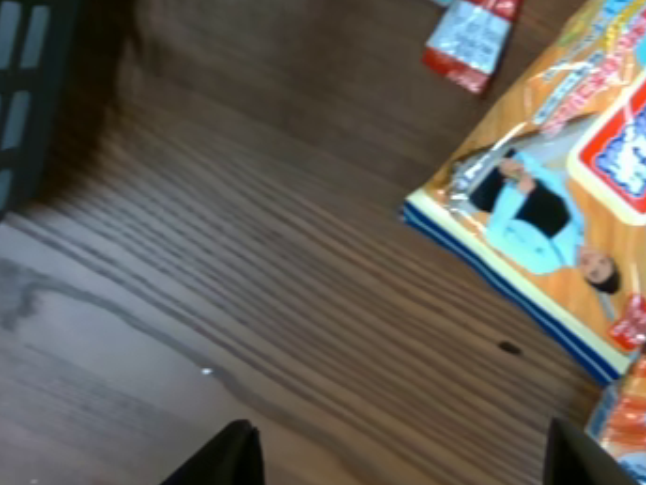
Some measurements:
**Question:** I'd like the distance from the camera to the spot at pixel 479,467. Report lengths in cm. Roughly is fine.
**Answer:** 34

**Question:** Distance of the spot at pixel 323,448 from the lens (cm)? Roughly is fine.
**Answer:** 35

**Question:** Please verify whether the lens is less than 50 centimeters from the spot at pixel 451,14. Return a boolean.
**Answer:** True

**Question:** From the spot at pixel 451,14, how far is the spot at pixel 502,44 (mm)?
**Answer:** 27

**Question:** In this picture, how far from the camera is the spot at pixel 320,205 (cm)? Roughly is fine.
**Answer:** 32

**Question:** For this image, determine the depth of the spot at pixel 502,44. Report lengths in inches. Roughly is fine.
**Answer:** 11

